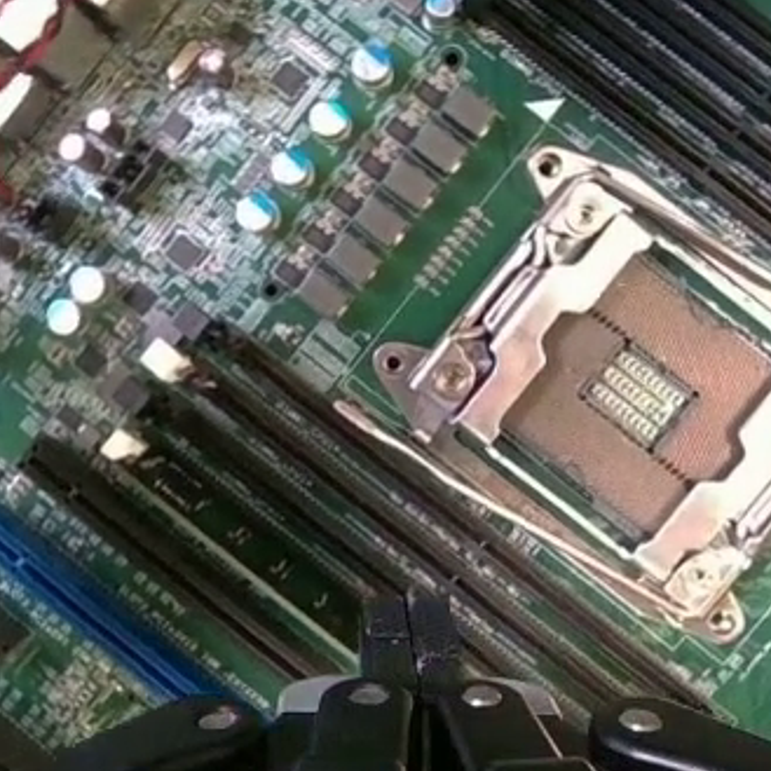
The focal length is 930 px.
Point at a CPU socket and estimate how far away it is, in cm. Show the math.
Location: (645, 406)
Opposite edges: (534, 523), (731, 249)
Size in pixels = sqrt((731 - 534)**2 + (523 - 249)**2) = 337 px
Physical size ~ 7.5 cm
Depth = focal length * physical size / size in pixels = 930 * 7.5 / 337 = 20.7 cm
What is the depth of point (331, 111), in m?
0.201
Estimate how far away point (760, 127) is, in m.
0.203
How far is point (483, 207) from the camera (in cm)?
20.8
